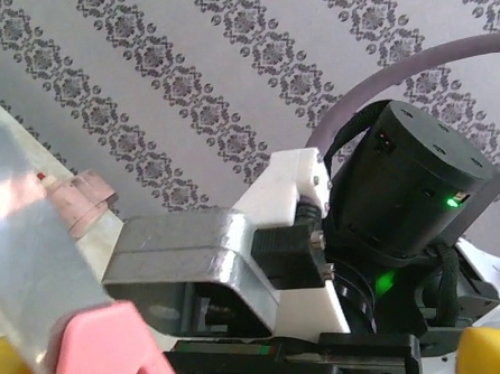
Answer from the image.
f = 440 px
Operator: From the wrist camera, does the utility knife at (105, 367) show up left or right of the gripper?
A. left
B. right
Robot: A. left
